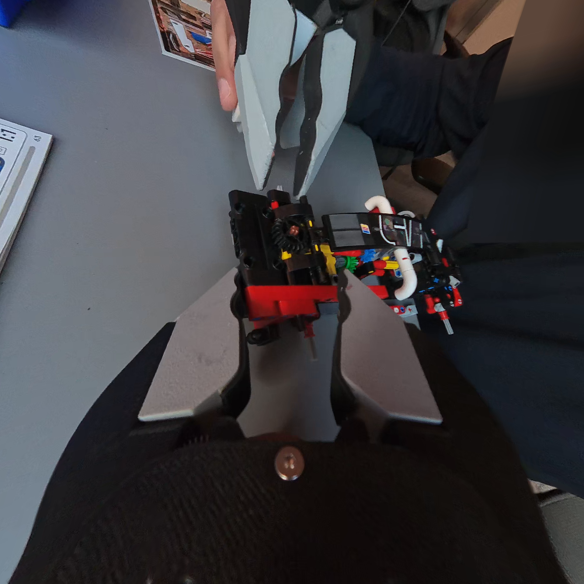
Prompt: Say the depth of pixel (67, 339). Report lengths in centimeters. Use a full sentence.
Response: The range from the camera to pixel (67, 339) is 11.5 cm.

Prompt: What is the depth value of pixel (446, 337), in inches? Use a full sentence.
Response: Looking through the camera, pixel (446, 337) is about 10.2 in away.

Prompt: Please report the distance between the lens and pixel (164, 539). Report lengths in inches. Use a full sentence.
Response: From the lens, pixel (164, 539) is about 1.6 in away.

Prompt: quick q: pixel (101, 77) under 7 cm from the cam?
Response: No

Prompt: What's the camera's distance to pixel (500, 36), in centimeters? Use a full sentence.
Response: From where the picture was taken, pixel (500, 36) is about 342.4 cm away.

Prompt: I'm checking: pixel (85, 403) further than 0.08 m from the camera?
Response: Yes

